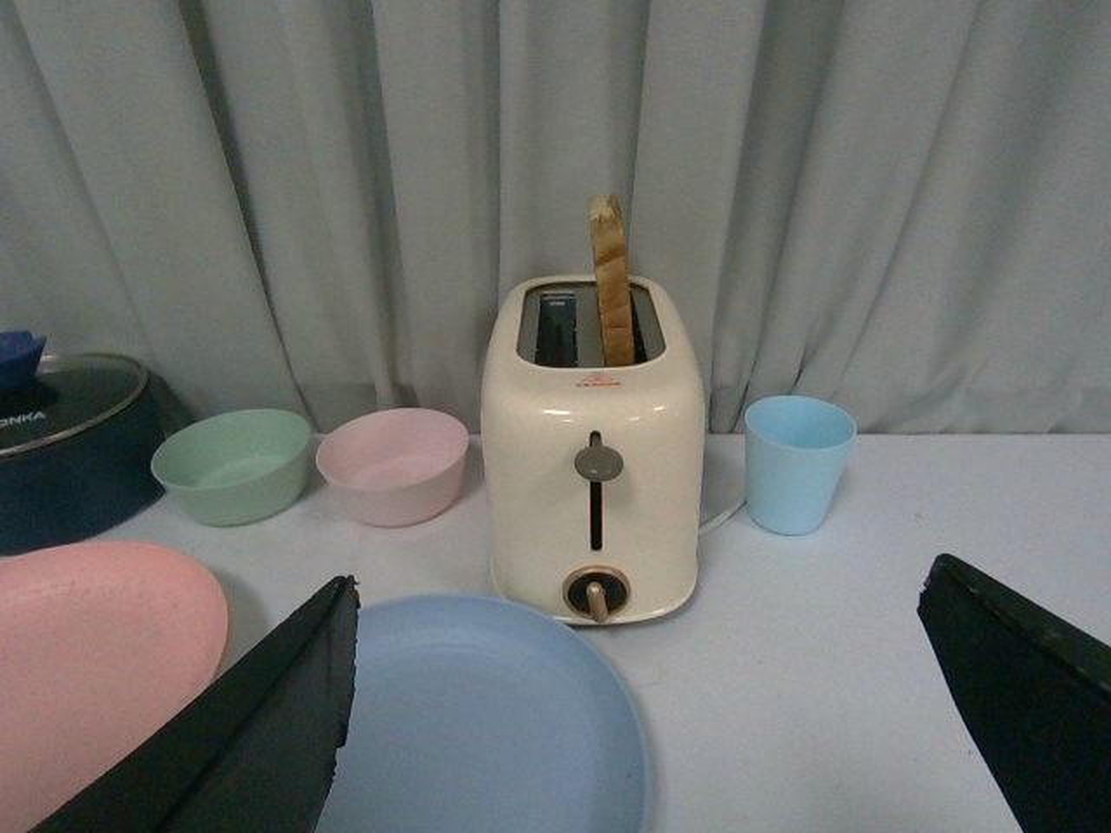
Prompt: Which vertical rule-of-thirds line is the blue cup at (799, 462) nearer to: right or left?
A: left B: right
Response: B

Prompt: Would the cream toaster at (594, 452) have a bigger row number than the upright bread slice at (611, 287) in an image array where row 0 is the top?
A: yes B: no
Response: A

